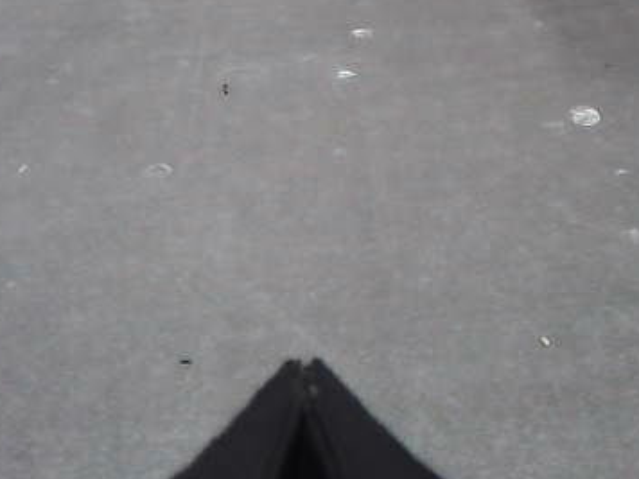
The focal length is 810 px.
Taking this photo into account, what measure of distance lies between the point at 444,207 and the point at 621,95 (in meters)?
0.157

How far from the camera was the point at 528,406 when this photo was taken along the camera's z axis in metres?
0.281

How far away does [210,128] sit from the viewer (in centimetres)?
47.0

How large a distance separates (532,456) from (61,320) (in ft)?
0.625

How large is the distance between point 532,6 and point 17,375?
457 mm

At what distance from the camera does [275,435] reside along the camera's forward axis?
0.102 meters

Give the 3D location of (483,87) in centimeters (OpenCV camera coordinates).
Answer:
(9.9, -9.2, 49.2)

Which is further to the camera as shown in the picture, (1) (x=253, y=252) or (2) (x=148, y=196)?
(2) (x=148, y=196)

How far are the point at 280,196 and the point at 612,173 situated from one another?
0.534ft

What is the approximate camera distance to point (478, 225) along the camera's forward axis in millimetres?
372

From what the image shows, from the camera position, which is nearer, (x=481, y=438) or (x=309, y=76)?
(x=481, y=438)

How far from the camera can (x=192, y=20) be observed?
620 millimetres

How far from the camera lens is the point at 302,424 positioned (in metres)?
0.109

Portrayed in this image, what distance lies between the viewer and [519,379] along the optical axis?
292 millimetres

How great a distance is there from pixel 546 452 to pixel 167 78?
1.195ft

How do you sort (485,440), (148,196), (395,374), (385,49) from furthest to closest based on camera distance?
1. (385,49)
2. (148,196)
3. (395,374)
4. (485,440)

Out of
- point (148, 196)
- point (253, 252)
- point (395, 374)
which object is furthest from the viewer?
point (148, 196)

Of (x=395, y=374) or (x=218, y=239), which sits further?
(x=218, y=239)

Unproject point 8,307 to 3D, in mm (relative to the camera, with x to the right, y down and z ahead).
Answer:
(-131, 29, 342)

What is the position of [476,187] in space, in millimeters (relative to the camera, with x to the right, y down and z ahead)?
(77, -25, 399)

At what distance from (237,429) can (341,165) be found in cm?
32.8

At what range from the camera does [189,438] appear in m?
0.278

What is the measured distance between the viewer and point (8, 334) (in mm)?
328
